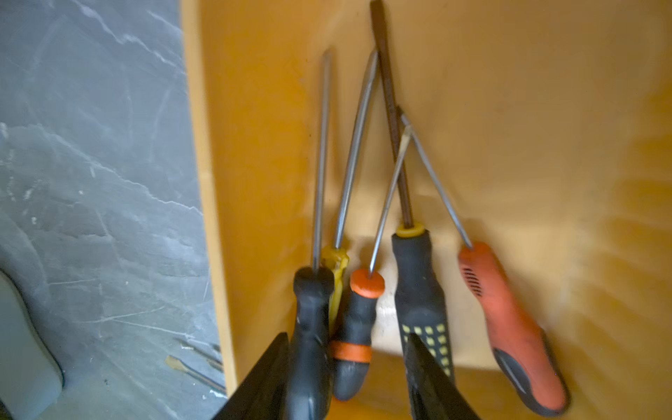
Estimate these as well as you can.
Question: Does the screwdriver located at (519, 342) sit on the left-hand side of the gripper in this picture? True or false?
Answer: False.

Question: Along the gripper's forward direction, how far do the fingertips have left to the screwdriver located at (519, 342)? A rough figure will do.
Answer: About 0.01 metres.

